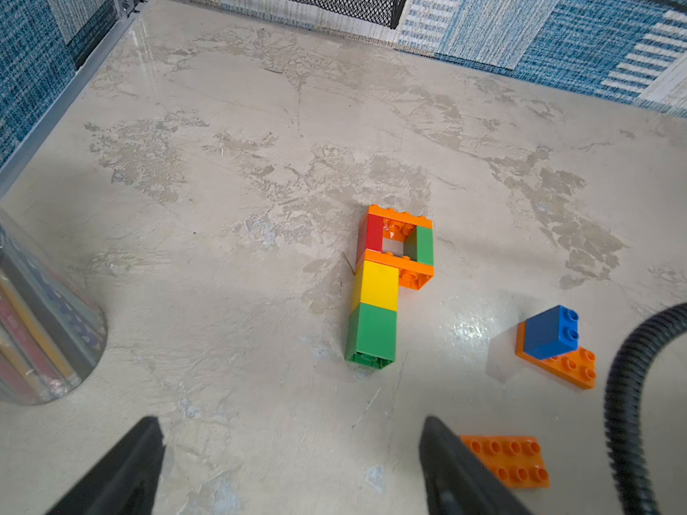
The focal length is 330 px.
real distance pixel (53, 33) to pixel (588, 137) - 0.723 m
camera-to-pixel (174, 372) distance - 0.246 m
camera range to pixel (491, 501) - 0.072 m
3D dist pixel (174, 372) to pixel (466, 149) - 0.415 m
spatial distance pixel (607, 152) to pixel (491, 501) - 0.583 m
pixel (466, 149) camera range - 0.453 m
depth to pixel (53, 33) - 0.346 m
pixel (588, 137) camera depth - 0.526 m
